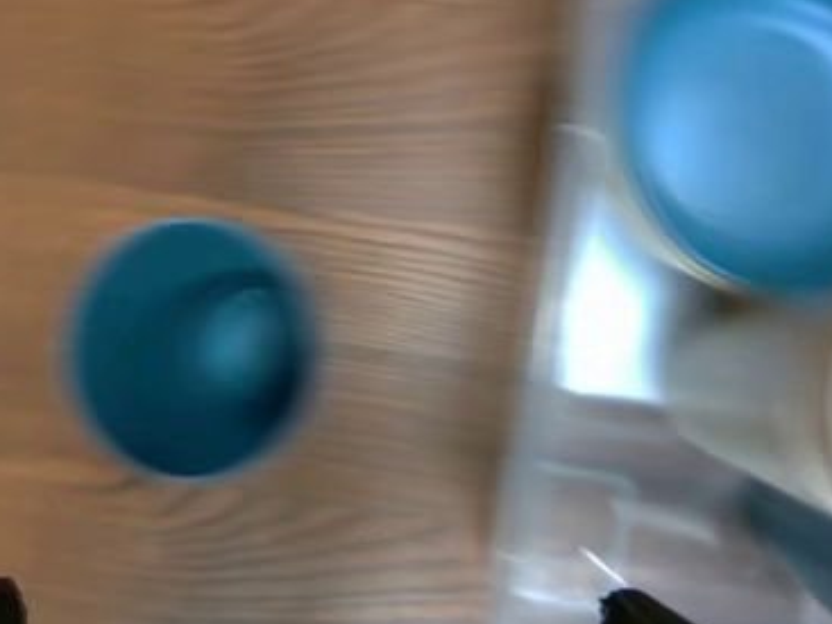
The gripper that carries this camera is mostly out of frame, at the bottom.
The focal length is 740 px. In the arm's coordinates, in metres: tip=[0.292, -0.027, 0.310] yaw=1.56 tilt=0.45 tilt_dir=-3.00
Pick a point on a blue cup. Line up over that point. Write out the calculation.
Blue cup: pixel (191, 323)
Going straight down, the gripper lands at: (358, 412)
Offset right in the image ≈ -0.086 m
Offset up in the image ≈ 0.047 m
Image right, in the arm's axes = (cos(yaw), sin(yaw)) = (cos(1.56), sin(1.56)) = (0.011, 1.000)
Image up, in the arm's axes = (-sin(yaw), cos(yaw)) = (-1.000, 0.011)
Move = offset right × image right + offset up × image up = -0.086 × (0.011, 1.000) + 0.047 × (-1.000, 0.011) = (-0.048, -0.085) m
Target = tip + move = (0.292, -0.027) + (-0.048, -0.085) = (0.244, -0.112) m
Length of the move = √((-0.048)² + (-0.085)²) = 0.098 m
Lined up before the move (within 0.02 m)? 0.098 ≥ 0.02, so no
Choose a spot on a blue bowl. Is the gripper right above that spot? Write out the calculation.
Blue bowl: pixel (826, 85)
Going straight down, the gripper lands at: (358, 412)
Offset right in the image ≈ 0.228 m
Offset up in the image ≈ 0.167 m
Image right, in the arm's axes = (cos(yaw), sin(yaw)) = (cos(1.56), sin(1.56)) = (0.011, 1.000)
Image up, in the arm's axes = (-sin(yaw), cos(yaw)) = (-1.000, 0.011)
Move = offset right × image right + offset up × image up = 0.228 × (0.011, 1.000) + 0.167 × (-1.000, 0.011) = (-0.164, 0.230) m
Target = tip + move = (0.292, -0.027) + (-0.164, 0.230) = (0.128, 0.203) m
Length of the move = √((-0.164)² + 0.230²) = 0.282 m
Lined up (within 0.02 m)? 0.282 ≥ 0.02, so no
